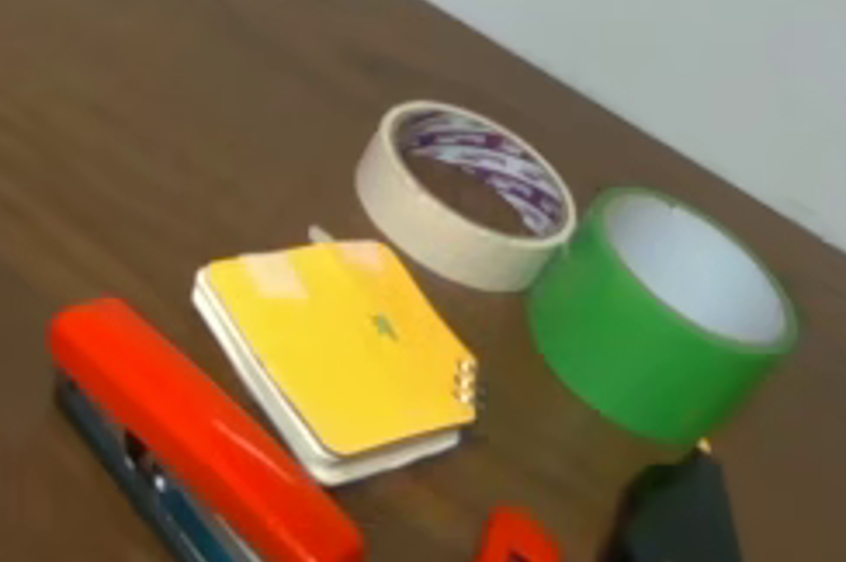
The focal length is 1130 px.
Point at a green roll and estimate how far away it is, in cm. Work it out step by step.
Pixel: (660, 307)
Edge pixels: (574, 239), (743, 398)
Size in pixels = √((743 - 574)² + (398 - 239)²) = 232 px
True size ≈ 8.1 cm
Distance = focal length × true size / size in pixels = 1130 × 8.1 / 232 = 39.5 cm
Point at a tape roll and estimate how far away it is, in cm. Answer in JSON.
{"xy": [473, 254], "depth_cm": 42.7}
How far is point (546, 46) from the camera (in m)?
0.62
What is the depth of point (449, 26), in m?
0.62
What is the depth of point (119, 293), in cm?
35.1
